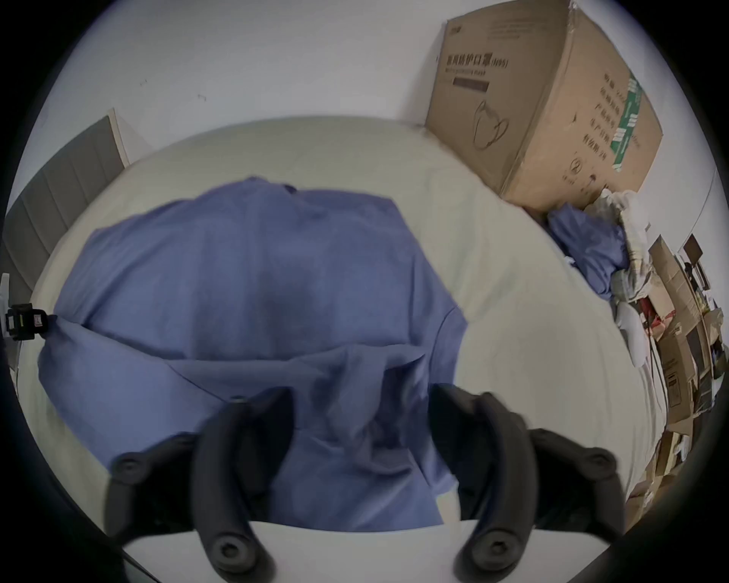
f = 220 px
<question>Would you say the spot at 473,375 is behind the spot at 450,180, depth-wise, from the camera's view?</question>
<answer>no</answer>
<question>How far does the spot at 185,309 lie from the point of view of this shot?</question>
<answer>14.2 centimeters</answer>
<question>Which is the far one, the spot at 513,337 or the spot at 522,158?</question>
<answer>the spot at 522,158</answer>
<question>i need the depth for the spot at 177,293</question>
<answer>14.9 centimeters</answer>
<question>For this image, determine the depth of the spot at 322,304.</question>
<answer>15.4 centimeters</answer>
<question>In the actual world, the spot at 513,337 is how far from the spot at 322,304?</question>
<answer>17.0 centimeters</answer>
